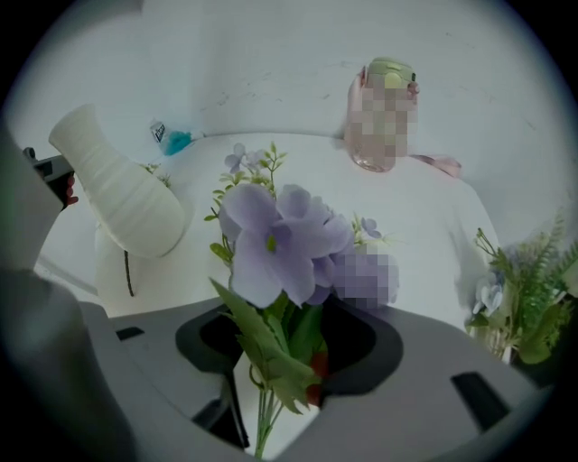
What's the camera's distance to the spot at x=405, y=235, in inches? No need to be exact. 5 inches from the camera.
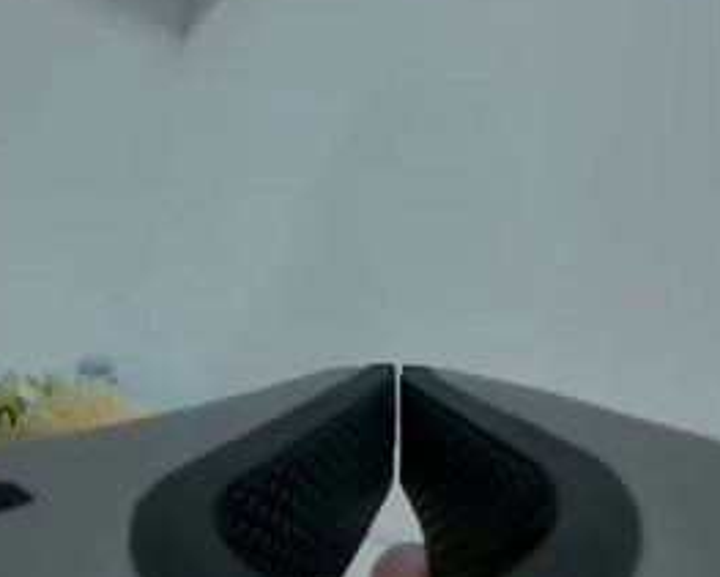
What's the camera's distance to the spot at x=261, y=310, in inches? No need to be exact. 25 inches from the camera.
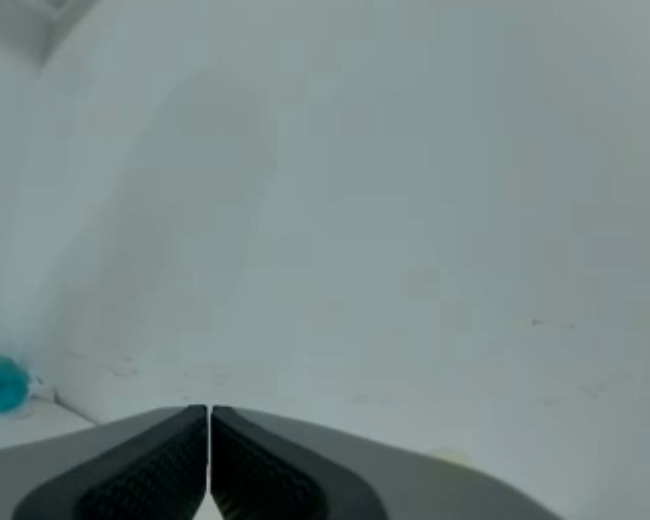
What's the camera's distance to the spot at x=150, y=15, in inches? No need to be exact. 18 inches from the camera.
